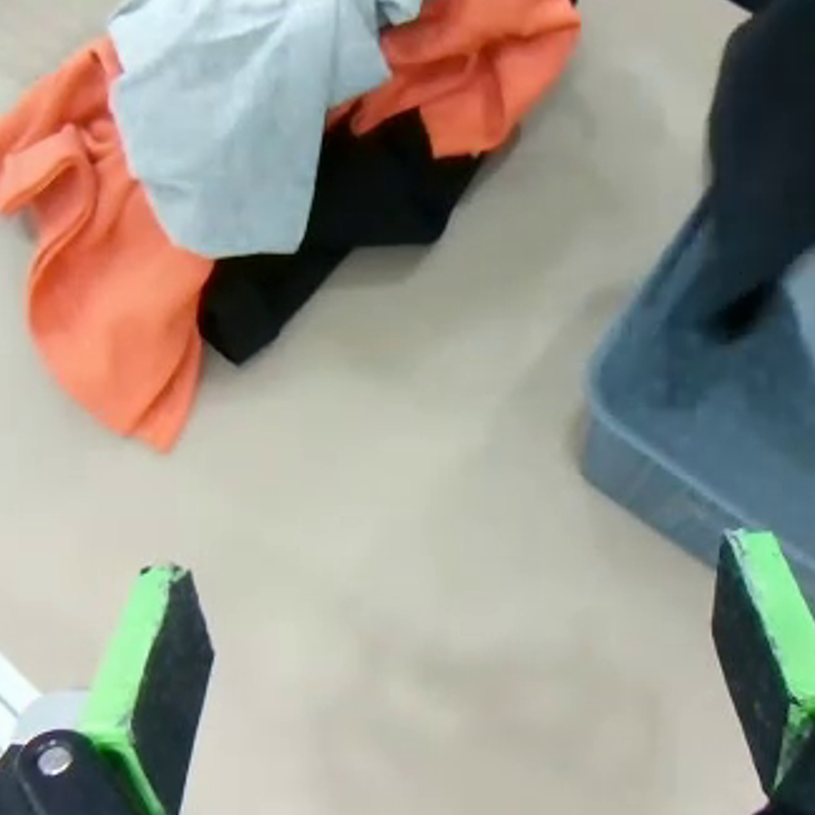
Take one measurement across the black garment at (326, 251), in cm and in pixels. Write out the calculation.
Actual span ≈ 16.1 cm
Edges: (232, 360), (426, 136)
Span in the image = √((426 - 232)² + (360 - 136)²) = 296 px
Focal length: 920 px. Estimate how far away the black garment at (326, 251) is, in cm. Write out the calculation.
Depth = focal length × actual span / span in the image = 920 × 16.1 / 296 = 50.0 cm
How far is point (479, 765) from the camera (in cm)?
41.0
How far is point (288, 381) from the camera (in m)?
0.478
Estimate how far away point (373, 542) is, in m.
0.449
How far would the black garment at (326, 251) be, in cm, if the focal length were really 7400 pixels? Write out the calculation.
Depth = focal length × actual span / span in the image = 7400 × 16.1 / 296 = 402.5 cm
